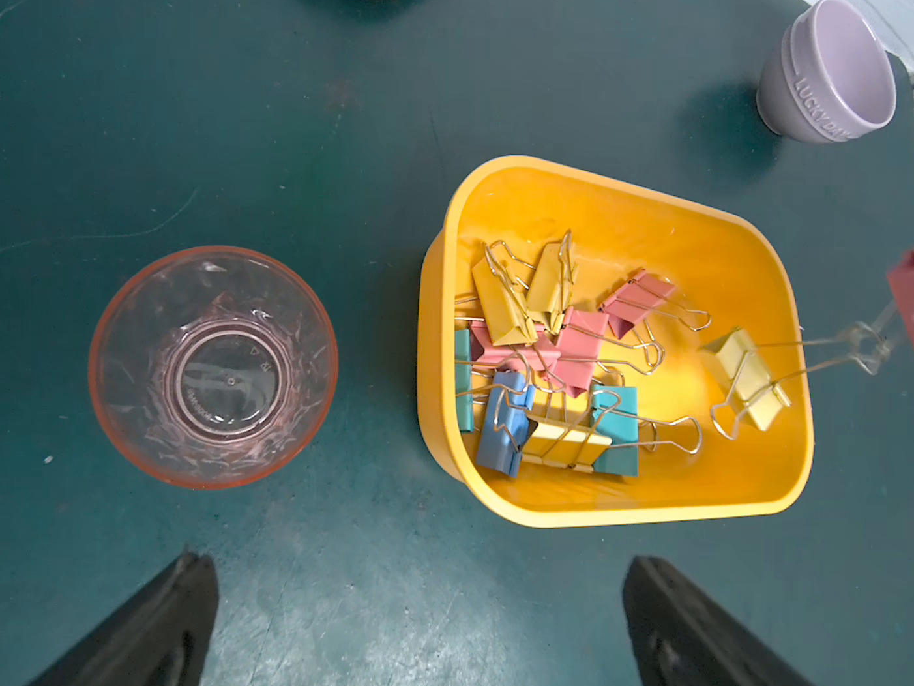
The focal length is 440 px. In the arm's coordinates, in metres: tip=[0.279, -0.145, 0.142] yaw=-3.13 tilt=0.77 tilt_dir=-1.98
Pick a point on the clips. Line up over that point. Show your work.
Clips: pixel (547, 362)
Going straight down, the gripper lands at: (320, 500)
Gap right in the image ≈ 0.126 m
Gap up in the image ≈ 0.069 m
Image right, in the arm's axes = (cos(yaw), sin(yaw)) = (cos(-3.13), sin(-3.13)) = (-1.000, -0.012)
Image up, in the arm's axes = (-sin(yaw), cos(yaw)) = (0.012, -1.000)
Move = gap right × image right + gap up × image up = 0.126 × (-1.000, -0.012) + 0.069 × (0.012, -1.000) = (-0.125, -0.071) m
Target = tip + move = (0.279, -0.145) + (-0.125, -0.071) = (0.154, -0.216) m
Distance to move = √((-0.125)² + (-0.071)²) = 0.144 m
Lined up before the move (within 0.02 m)? 0.144 ≥ 0.02, so no
